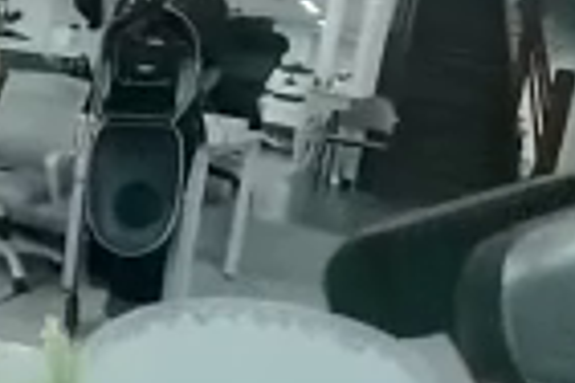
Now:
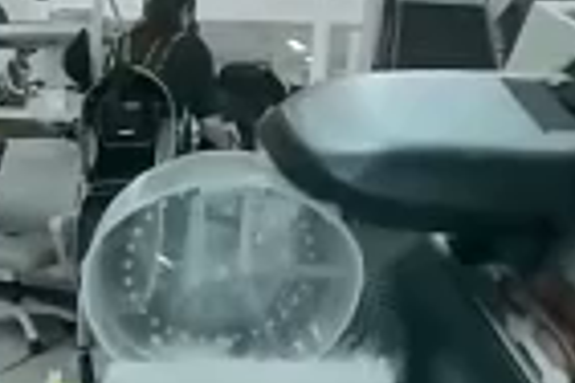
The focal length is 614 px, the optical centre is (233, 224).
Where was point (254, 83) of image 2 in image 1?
[262, 39]
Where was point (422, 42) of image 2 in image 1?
[438, 15]
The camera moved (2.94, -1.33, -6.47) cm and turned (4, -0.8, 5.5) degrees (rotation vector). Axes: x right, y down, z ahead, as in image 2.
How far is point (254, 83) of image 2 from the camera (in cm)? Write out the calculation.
In image 1: (262, 39)
Lens distortion: small
Without the rotation = (262, 39) rotated by (-4, 0.8, -5.5) degrees = (254, 82)
Parallax in y = 82 - 83 = -1 px, too small to triangulate
Depth: about 409.1 cm
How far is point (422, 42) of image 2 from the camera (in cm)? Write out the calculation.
In image 1: (438, 15)
Lens distortion: too large to triangulate
Depth: about 759.1 cm
